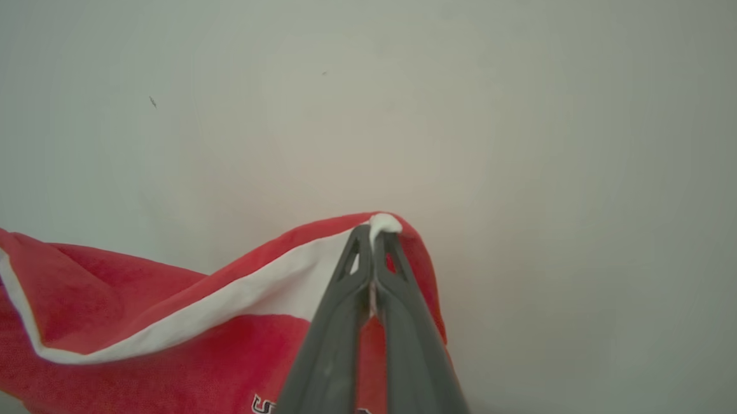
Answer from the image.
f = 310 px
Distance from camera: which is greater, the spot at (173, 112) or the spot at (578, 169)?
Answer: The spot at (173, 112) sits farther back.
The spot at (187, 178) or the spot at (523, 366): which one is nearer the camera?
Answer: Closer: the spot at (523, 366)
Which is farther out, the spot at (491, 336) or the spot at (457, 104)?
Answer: It's the spot at (491, 336).
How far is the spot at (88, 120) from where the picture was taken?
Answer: Looks like 29.4 cm.
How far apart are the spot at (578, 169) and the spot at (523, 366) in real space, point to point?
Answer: Close to 15.7 cm.
